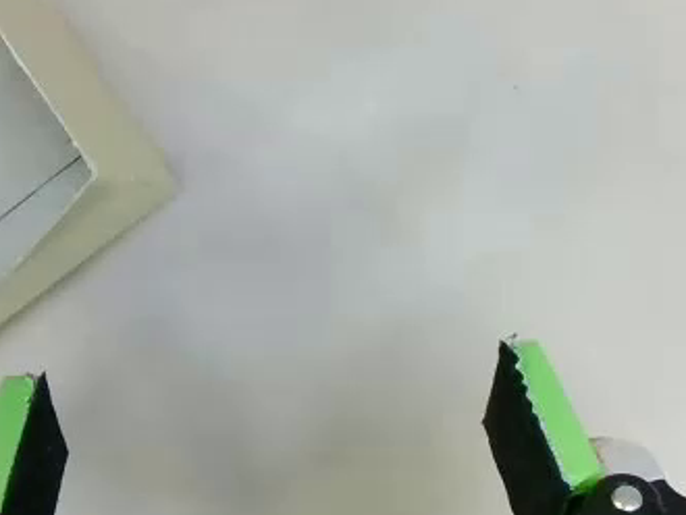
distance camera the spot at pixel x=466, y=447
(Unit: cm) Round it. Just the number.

24

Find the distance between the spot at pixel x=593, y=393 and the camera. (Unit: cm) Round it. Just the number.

24

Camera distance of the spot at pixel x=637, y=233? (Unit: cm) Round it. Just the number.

24

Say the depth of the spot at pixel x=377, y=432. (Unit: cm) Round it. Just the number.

24

